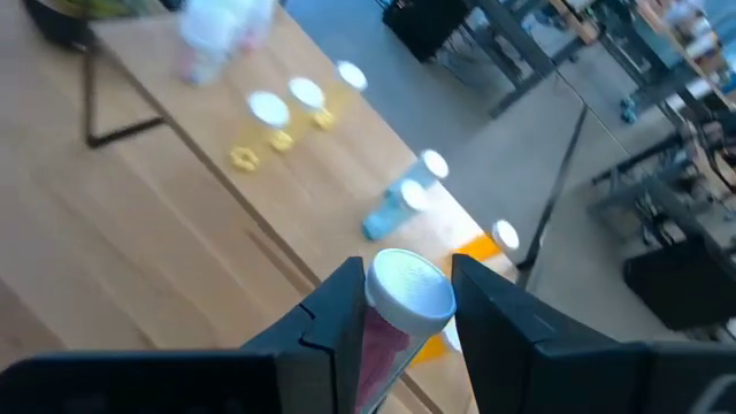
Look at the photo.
1. what depth is the purple-pink bottle at 391,313 at
Answer in m. Number only.
0.09
2. Please give distance of the spot at 230,216 from the purple-pink bottle at 391,313. Answer in m. Number only.
0.36
3. is the spot at 230,216 closer than 1 m to the camera
Write 1 for yes and 0 for no.
1
